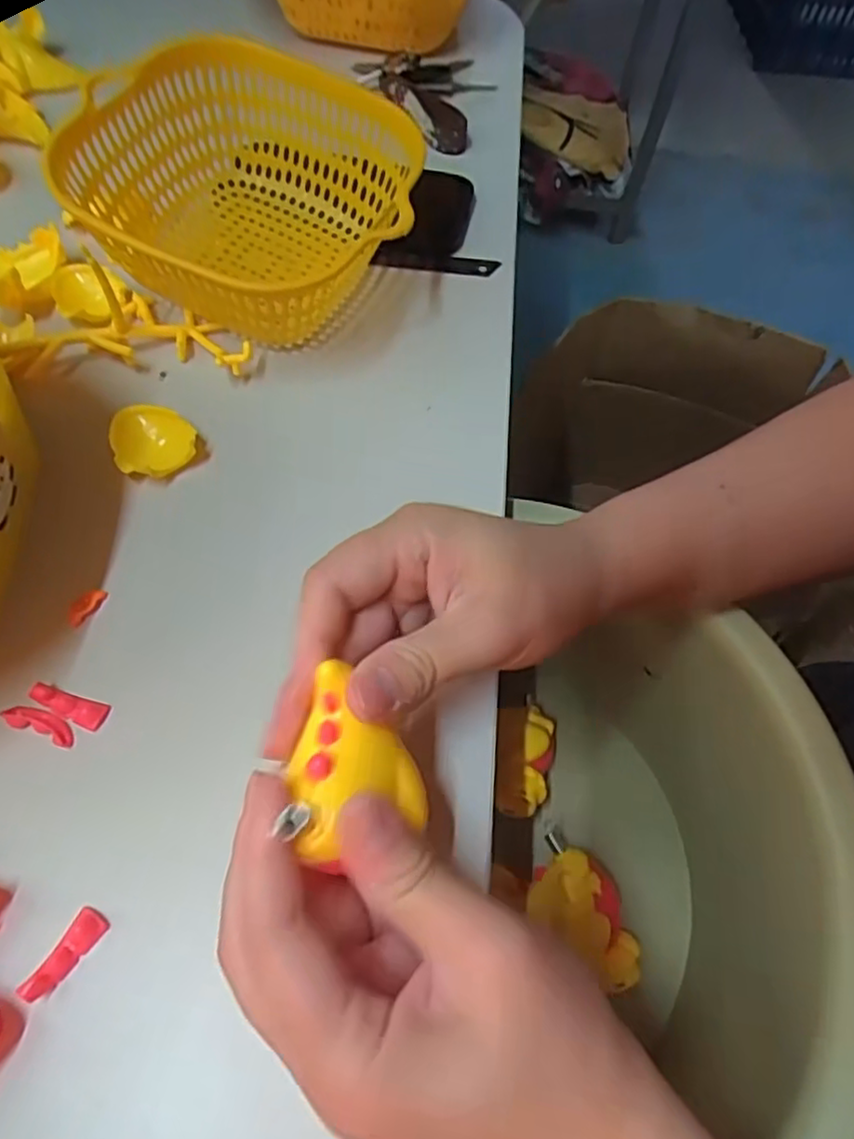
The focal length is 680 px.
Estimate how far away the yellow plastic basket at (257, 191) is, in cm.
37.9
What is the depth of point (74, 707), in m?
0.273
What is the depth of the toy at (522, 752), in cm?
39.1
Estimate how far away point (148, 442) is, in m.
0.332
